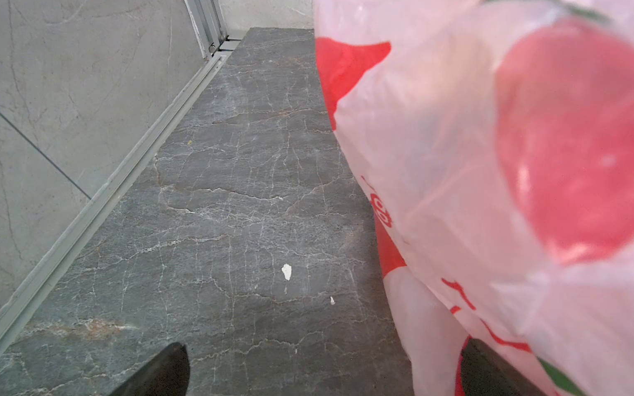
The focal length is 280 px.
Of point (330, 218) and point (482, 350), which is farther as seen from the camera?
point (330, 218)

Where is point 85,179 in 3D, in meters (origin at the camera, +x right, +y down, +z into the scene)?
(-0.221, -0.016, 0.273)

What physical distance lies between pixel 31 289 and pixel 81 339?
67 mm

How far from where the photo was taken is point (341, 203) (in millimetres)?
202

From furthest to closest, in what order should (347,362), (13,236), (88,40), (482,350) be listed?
(88,40) → (13,236) → (347,362) → (482,350)

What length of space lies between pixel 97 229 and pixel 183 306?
0.344 ft

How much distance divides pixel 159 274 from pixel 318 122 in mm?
172

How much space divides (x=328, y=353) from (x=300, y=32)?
38.1cm

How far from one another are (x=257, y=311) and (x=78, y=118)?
0.26 metres

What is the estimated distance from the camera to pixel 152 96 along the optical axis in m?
0.34

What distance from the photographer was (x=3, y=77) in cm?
22.1

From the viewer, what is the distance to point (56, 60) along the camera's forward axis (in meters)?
0.25

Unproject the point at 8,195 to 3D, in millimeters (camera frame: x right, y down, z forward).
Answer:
(-243, -1, 225)

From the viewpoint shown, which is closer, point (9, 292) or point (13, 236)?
point (9, 292)

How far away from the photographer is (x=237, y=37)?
417mm

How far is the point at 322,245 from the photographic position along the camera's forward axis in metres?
0.18

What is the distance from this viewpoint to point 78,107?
0.27 meters

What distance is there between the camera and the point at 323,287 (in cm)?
16.5

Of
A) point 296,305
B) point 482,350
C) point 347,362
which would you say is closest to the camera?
point 482,350

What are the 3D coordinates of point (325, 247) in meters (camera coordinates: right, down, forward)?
(0.006, 0.031, 0.181)

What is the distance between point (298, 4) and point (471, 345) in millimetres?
411

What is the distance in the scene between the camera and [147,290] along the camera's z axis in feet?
0.58
